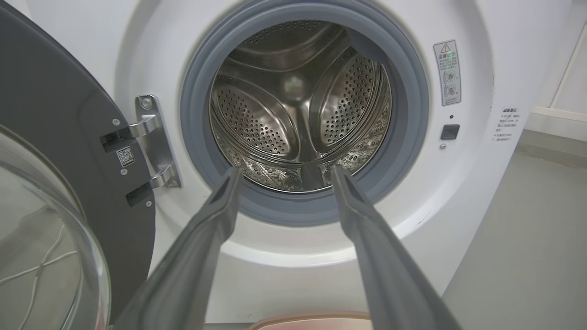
### Pixel (504, 285): less than 1.1 metres from camera?
A. Yes
B. No
A

### Is pixel (461, 12) more in the foreground than pixel (321, 142)?
A. No
B. Yes
B

### Pixel (184, 195) and pixel (526, 44): which of them is farther from the lens?
A. pixel (184, 195)
B. pixel (526, 44)
A

### Estimate the distance from the camera to pixel (457, 16).
A. 0.248 metres
B. 0.479 metres
A

### How far does the camera sit from pixel (180, 30)?
A. 0.257 metres
B. 0.172 metres
C. 0.383 metres
A

### how far apart pixel (457, 16) and pixel (321, 142)
A. 0.226 metres
B. 0.341 metres
C. 0.514 metres
C

